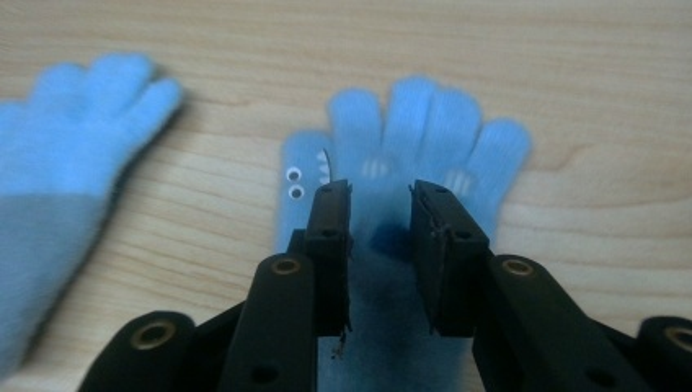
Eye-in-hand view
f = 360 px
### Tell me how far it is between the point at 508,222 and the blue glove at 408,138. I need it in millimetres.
46

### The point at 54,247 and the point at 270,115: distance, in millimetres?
90

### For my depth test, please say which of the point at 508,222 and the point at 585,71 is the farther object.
point at 585,71

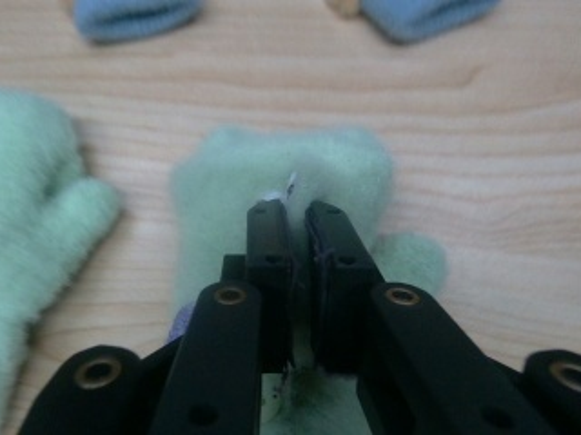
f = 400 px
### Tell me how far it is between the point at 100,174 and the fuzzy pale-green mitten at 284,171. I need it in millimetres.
93

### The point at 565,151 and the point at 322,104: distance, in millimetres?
92

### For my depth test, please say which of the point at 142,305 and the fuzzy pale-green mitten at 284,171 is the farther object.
point at 142,305

